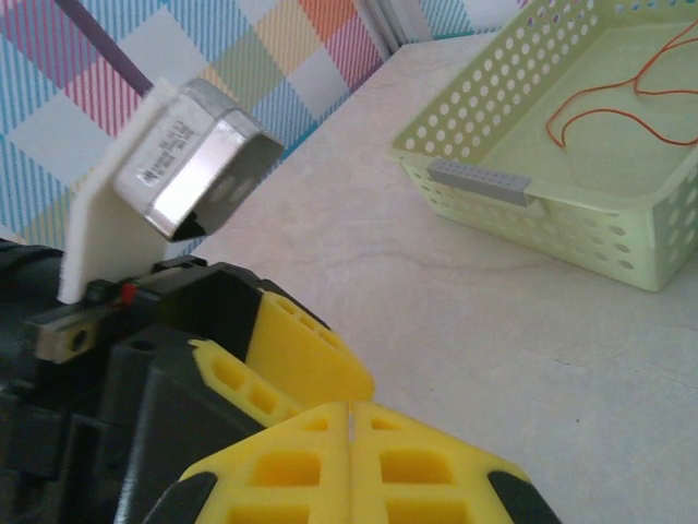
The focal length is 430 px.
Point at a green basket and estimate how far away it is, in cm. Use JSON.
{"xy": [606, 204], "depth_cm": 20.1}
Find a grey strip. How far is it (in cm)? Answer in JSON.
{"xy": [500, 186], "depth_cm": 24.7}
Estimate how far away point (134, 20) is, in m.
0.553
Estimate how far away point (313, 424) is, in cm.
8.1
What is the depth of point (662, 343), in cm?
22.6
